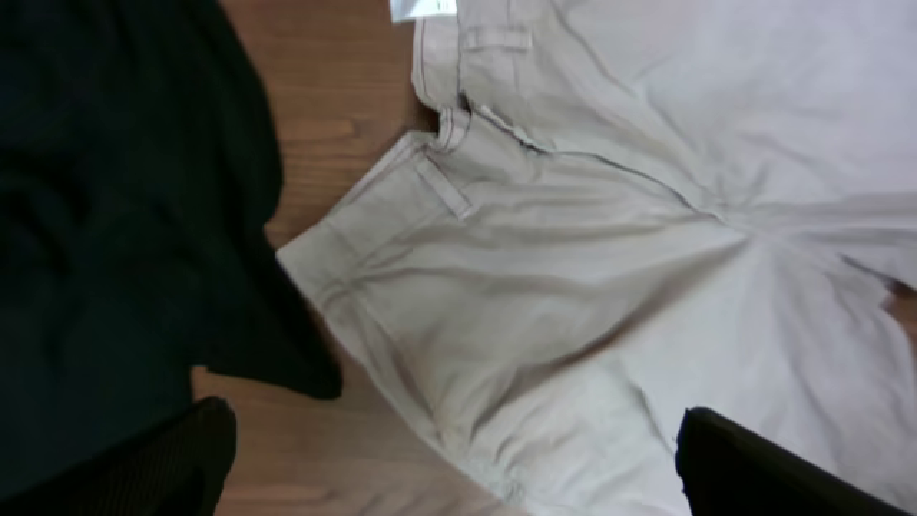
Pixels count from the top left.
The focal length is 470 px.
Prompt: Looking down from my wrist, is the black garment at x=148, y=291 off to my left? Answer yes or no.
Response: Yes

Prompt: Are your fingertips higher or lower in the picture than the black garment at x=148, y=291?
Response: Lower

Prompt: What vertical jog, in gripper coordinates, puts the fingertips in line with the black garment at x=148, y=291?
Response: Down 0.094 m

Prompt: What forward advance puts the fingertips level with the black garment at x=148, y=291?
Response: About 0.216 m

